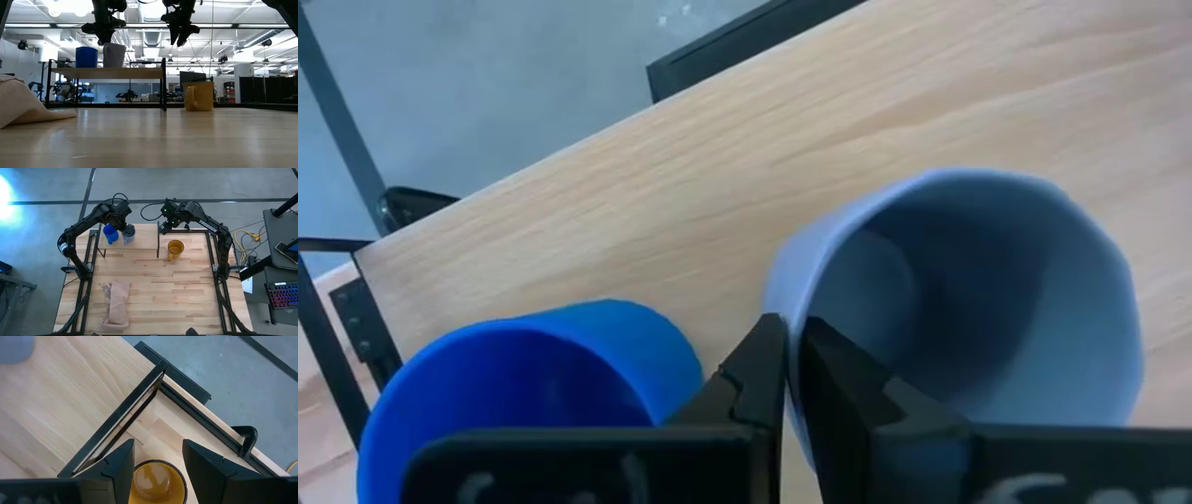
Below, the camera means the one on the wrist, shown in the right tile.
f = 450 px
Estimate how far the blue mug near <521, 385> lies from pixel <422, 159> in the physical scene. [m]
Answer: 1.41 meters.
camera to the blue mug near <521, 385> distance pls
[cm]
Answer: 18 centimeters.
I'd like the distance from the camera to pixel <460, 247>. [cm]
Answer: 21 centimeters.
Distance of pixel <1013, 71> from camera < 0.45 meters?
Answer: Yep.
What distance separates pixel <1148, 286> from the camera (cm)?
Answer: 20 centimeters.
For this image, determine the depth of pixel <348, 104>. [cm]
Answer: 129 centimeters.
